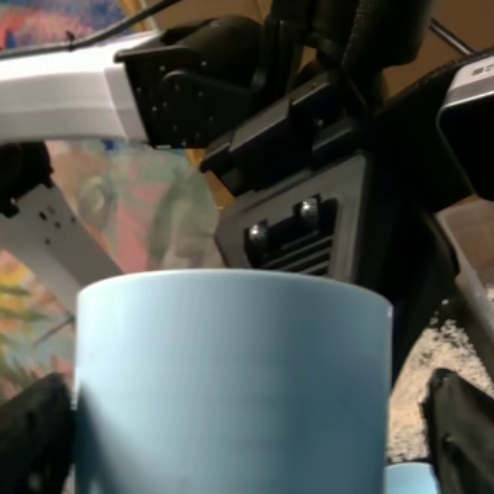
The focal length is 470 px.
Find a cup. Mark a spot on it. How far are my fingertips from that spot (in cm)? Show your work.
Where the fingertips would meet: at (237, 413), depth ≈ 9.5 cm
Cup: at (232, 357), depth ≈ 8.0 cm
Forward = object depth - fingertip depth = 8.0 - 9.5 = -1.5 cm
Right of the fingertips ≈ -0.1 cm
Down from the fingertips ≈ -1.5 cm
Distance = √(forward² + right² + down²) = √((-1.5)² + (-0.1)² + (-1.5)²) = 2.1 cm
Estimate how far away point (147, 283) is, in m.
0.084
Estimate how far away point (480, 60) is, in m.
0.146
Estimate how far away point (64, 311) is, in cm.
125.4
